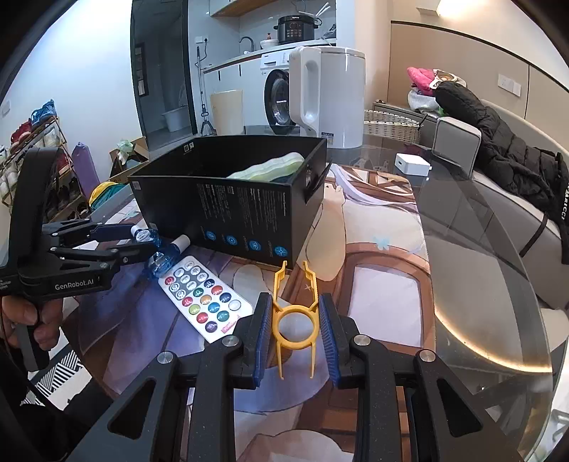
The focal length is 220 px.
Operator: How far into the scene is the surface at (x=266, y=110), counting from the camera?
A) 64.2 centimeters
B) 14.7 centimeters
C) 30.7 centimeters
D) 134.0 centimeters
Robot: D)
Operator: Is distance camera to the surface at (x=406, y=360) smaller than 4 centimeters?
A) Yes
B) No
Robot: B)
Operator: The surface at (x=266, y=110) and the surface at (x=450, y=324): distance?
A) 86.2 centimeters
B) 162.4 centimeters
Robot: B)
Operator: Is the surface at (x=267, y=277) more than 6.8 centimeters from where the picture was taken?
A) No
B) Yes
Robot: B)
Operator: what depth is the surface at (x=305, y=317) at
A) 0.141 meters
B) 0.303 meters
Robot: A)
